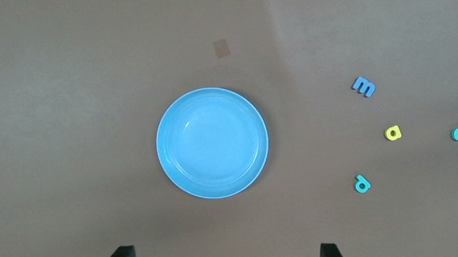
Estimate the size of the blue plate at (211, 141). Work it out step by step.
Physical size ~ 19.8 cm
Edges: (212, 87), (212, 197)
Size in the image = 197 - 87 = 110 px
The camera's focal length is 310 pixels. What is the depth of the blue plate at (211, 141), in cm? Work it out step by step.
Distance from the camera = focal length * physical size / size in the image = 310 * 19.8 / 110 = 55.8 cm
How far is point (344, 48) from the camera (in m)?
0.55
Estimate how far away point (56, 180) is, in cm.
58.6
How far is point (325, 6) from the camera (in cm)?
54.4
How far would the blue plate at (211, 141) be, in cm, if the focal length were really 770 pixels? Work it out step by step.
Distance from the camera = focal length * physical size / size in the image = 770 * 19.8 / 110 = 138.6 cm
